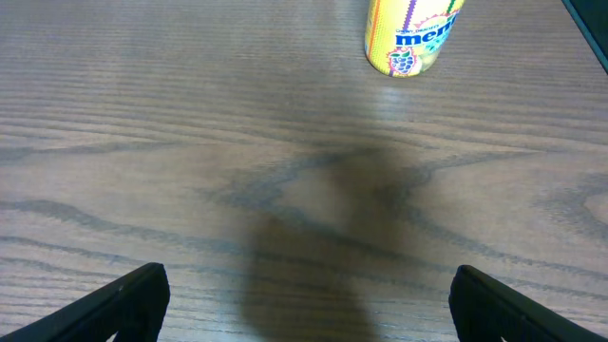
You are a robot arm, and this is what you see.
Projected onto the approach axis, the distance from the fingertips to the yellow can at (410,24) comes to 136 mm.
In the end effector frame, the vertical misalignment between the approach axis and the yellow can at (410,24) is 70 mm up.
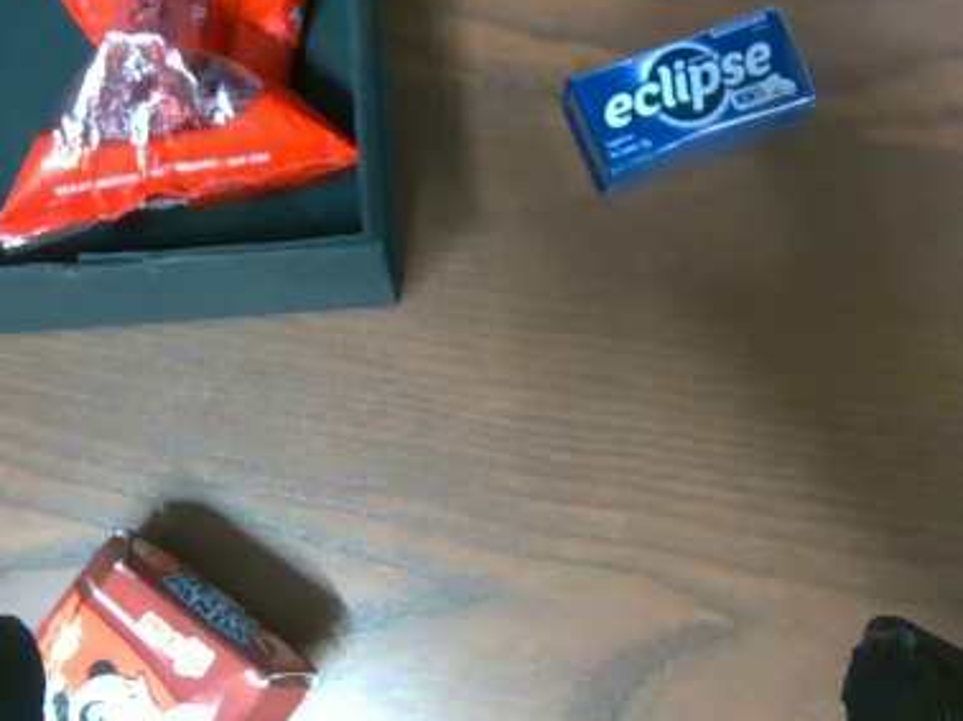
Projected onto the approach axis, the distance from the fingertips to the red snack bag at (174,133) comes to 179 mm.
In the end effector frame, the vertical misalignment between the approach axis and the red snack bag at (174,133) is 36 mm up.
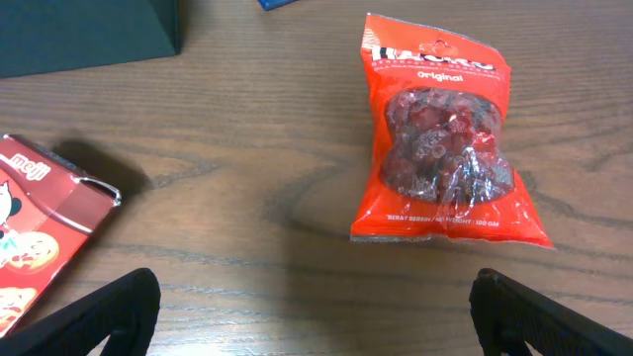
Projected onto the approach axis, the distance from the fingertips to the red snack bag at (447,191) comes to 91 mm.
